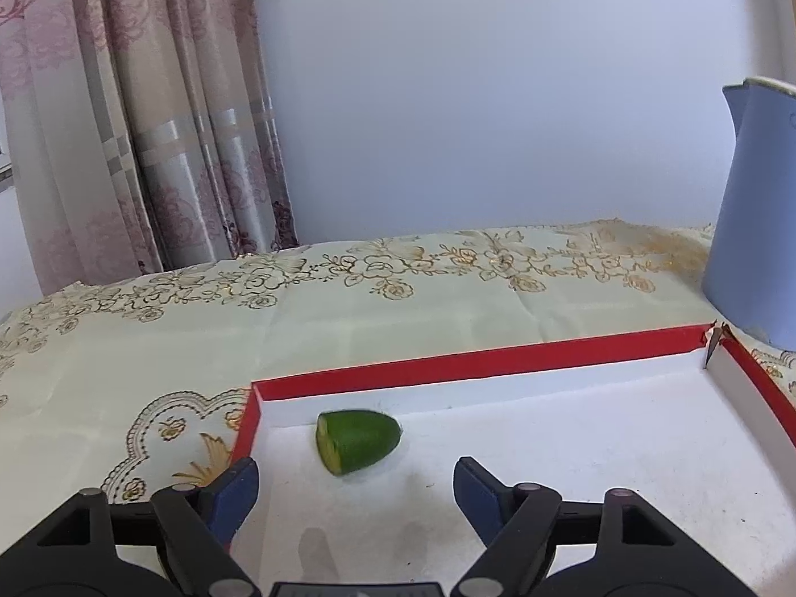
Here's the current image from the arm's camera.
- From the camera, how far is the red-walled white tray? Roughly is fine.
- approximately 21 cm
- What does the green chunk near (352, 440) measure across? Roughly is fine.
- approximately 3 cm
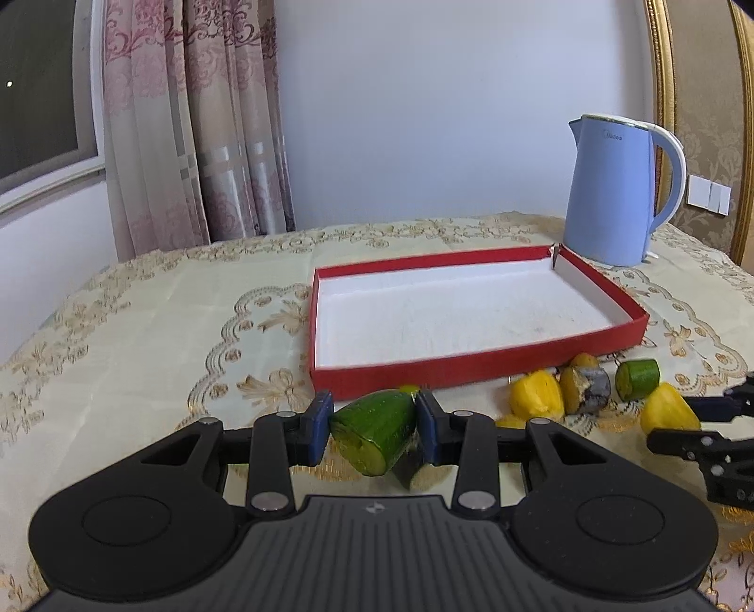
- From the camera, how far is the blue electric kettle? Roughly is fine.
- approximately 43 cm
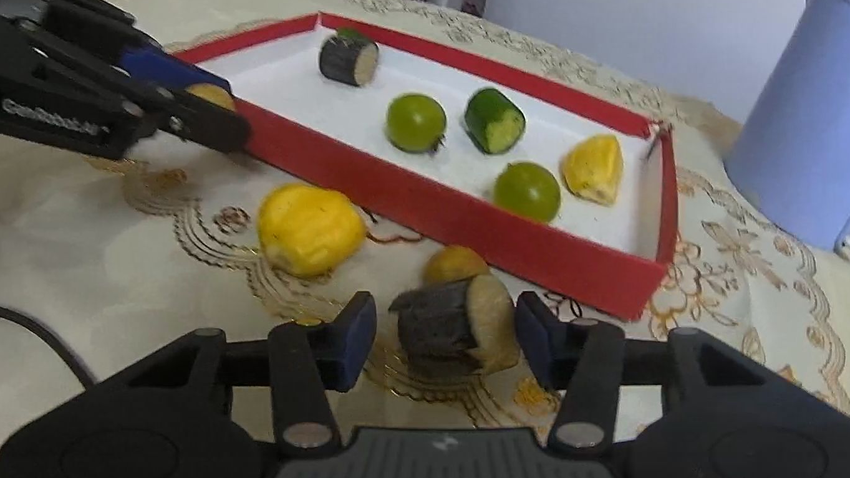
- From the camera, how far is the cut green cucumber chunk near (494, 121)? Roughly is fine.
- approximately 28 cm
